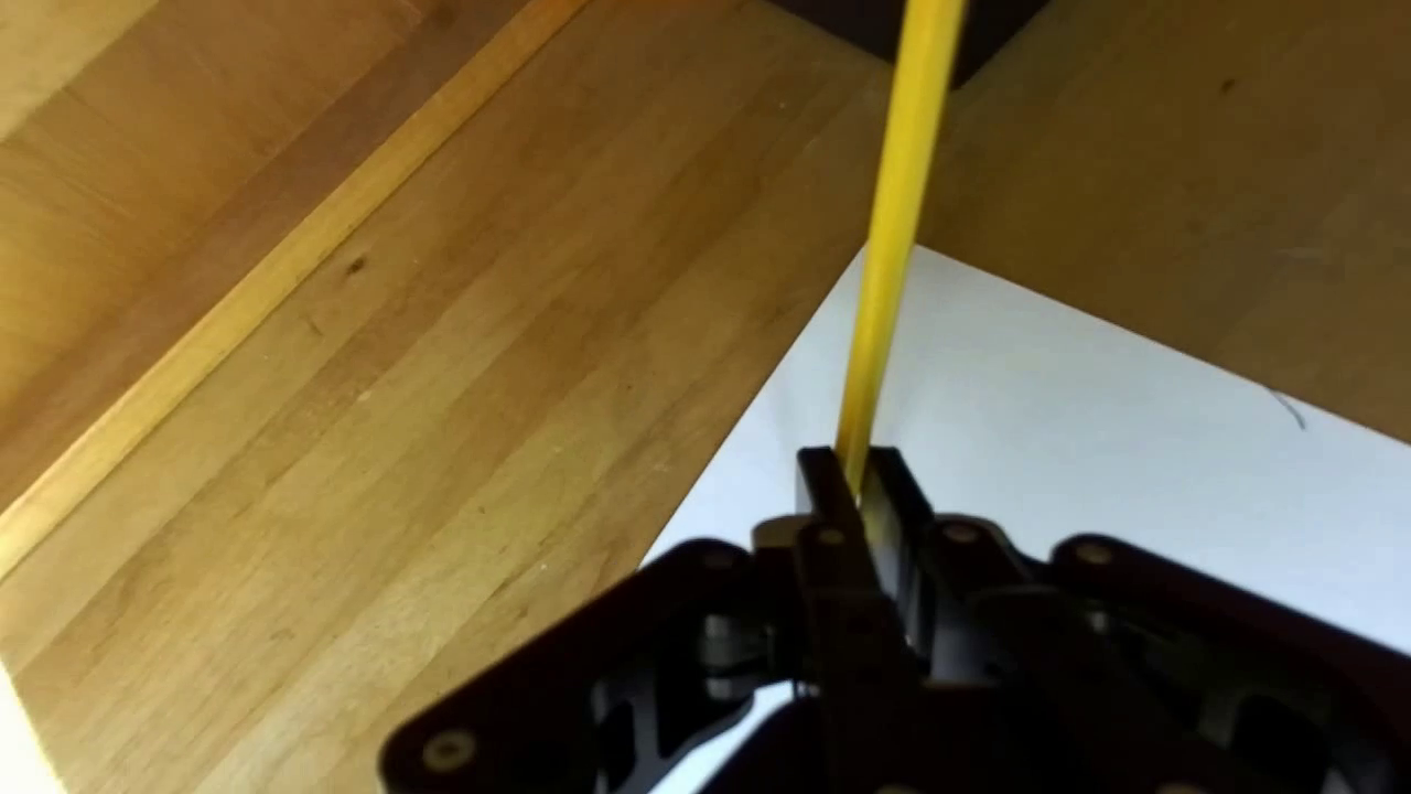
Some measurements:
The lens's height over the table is 0.23 metres.
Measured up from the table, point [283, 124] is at 0.03 metres.
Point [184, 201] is 0.03 metres above the table.
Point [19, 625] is 0.00 metres above the table.
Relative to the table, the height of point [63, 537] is 0.00 metres.
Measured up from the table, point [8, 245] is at 0.06 metres.
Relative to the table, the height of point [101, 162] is 0.06 metres.
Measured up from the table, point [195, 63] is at 0.07 metres.
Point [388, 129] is 0.02 metres above the table.
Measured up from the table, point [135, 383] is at 0.02 metres.
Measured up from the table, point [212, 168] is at 0.03 metres.
